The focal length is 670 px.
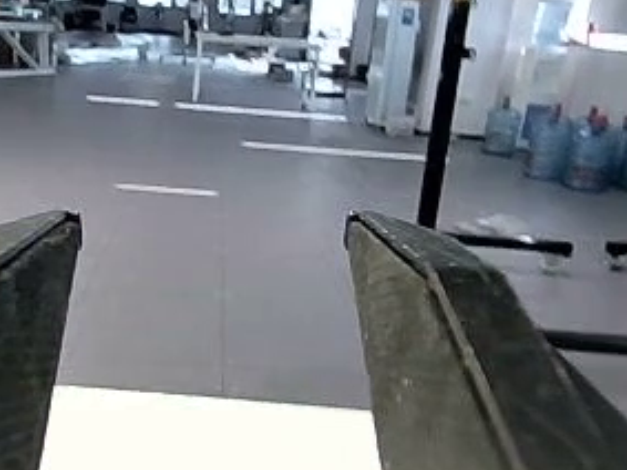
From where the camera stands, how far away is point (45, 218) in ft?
0.283

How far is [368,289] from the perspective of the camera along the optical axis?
0.301 feet

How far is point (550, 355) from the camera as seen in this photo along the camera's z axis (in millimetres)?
69

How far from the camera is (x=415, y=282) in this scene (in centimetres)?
7.8

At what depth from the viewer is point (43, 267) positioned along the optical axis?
8.0 cm

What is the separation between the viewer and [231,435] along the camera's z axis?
18.81 inches

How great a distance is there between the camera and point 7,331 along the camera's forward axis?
7.0 cm

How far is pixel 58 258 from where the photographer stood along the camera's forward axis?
8.5cm

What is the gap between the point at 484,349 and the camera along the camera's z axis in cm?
6.8
